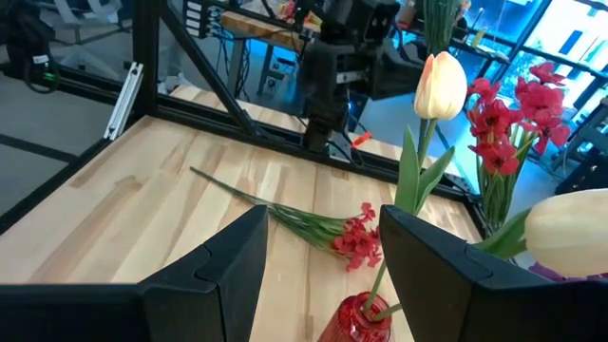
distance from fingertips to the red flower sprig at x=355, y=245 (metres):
0.366
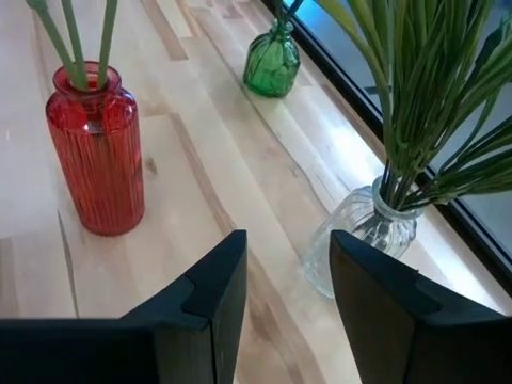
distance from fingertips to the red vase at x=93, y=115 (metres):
0.156
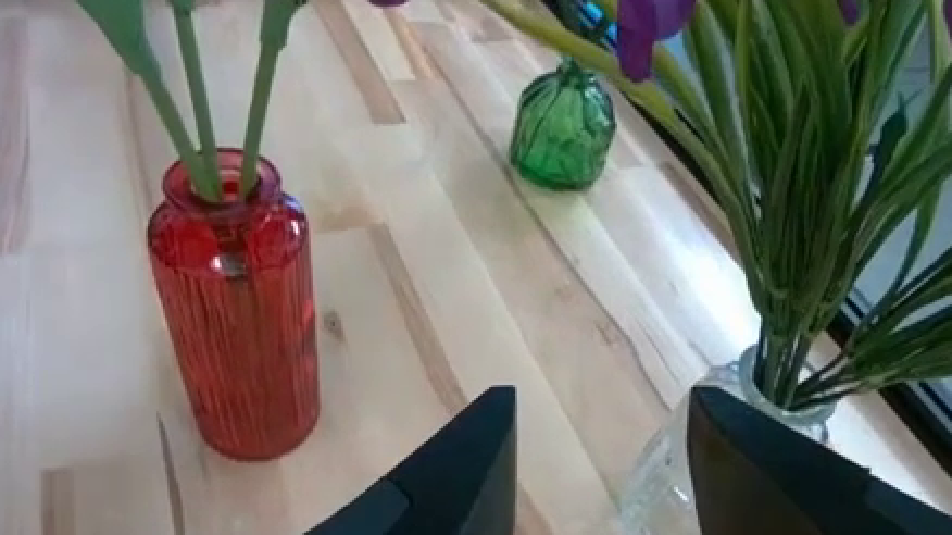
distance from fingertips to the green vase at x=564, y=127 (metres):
0.360
